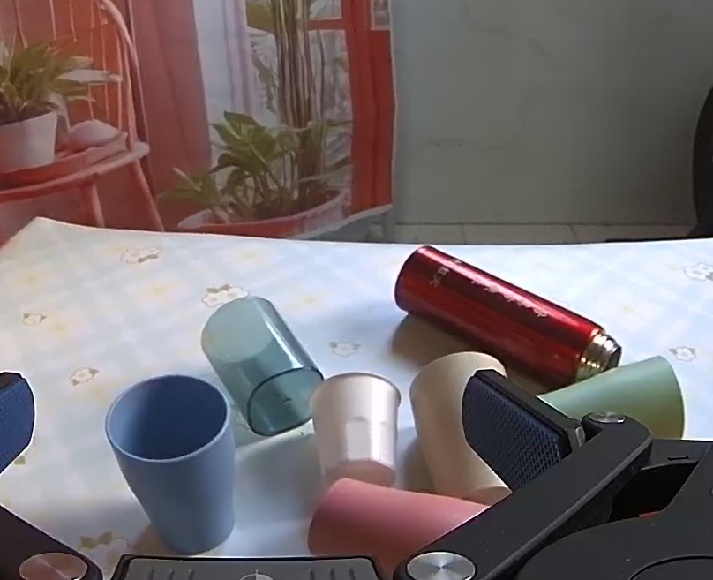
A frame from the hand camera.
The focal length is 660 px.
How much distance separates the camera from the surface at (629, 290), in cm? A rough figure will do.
The depth is 61 cm.
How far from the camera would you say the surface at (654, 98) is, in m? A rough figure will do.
Looks like 1.44 m.
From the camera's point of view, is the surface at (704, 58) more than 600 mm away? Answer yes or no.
yes
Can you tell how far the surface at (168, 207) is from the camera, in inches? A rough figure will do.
I'd estimate 44 in.
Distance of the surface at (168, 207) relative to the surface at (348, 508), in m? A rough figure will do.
It's about 0.87 m.
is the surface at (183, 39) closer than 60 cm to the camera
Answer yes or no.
no
